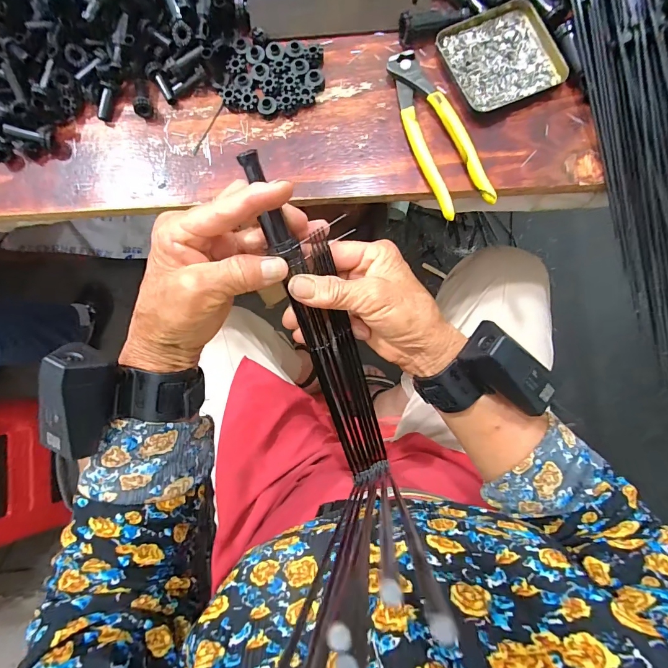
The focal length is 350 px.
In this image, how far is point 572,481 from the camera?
0.806ft

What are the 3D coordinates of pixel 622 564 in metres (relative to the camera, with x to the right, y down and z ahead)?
(0.183, 0.146, 0.221)

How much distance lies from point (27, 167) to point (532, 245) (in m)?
1.104

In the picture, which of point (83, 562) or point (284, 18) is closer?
point (83, 562)

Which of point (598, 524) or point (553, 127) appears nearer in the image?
point (598, 524)

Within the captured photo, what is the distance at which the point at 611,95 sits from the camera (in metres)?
0.293

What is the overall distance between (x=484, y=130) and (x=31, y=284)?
1.739 metres

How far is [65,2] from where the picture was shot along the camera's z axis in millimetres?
308

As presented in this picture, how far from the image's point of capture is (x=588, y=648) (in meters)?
0.156

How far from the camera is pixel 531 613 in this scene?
17.5cm

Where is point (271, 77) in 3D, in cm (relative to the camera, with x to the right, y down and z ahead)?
(-6.0, -25.0, 33.1)

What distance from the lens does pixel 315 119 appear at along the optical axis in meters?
0.333

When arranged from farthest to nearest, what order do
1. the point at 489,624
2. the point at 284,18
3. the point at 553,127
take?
1. the point at 284,18
2. the point at 553,127
3. the point at 489,624

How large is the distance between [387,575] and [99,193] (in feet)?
1.332

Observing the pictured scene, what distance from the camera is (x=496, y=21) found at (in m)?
0.320

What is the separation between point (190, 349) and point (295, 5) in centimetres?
35.7

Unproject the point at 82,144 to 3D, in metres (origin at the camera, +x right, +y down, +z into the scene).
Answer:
(-0.255, -0.193, 0.352)

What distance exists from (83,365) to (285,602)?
18.2 cm

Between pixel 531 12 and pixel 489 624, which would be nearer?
pixel 489 624

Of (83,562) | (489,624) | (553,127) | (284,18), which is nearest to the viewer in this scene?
(489,624)

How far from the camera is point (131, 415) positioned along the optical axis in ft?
0.804

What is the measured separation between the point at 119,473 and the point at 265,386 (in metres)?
0.247

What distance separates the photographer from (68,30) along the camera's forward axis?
318 millimetres
